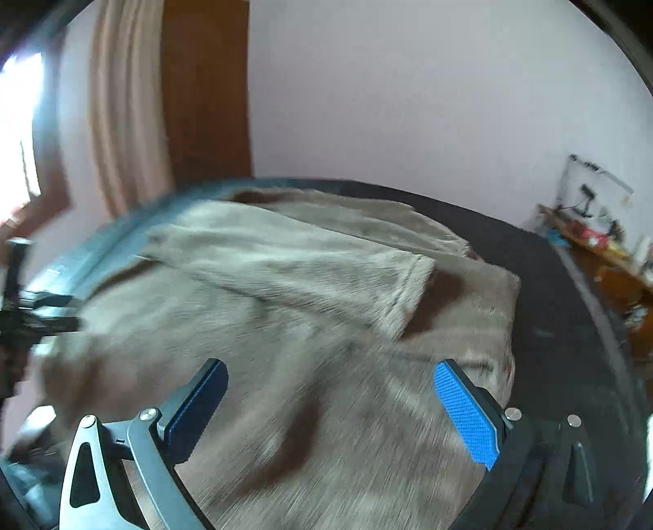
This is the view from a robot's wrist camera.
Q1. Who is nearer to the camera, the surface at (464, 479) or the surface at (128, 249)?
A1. the surface at (464, 479)

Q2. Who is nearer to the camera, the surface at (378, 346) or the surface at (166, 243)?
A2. the surface at (378, 346)

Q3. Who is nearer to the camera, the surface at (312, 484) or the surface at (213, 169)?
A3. the surface at (312, 484)

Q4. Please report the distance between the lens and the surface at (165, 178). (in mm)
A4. 887 mm

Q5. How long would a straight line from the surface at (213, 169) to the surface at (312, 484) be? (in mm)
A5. 1839 mm

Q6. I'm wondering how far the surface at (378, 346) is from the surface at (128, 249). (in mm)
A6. 447 mm

